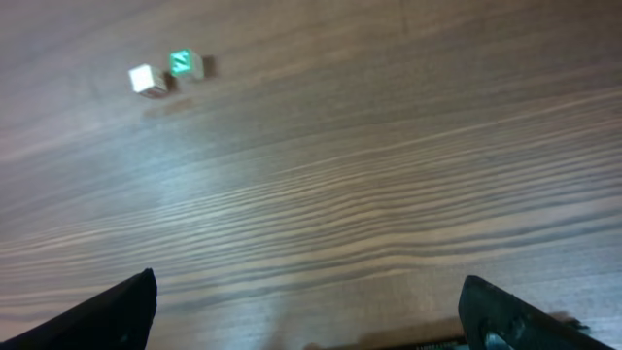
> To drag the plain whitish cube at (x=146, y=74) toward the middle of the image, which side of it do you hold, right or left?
right
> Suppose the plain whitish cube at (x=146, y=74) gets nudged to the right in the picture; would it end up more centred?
yes
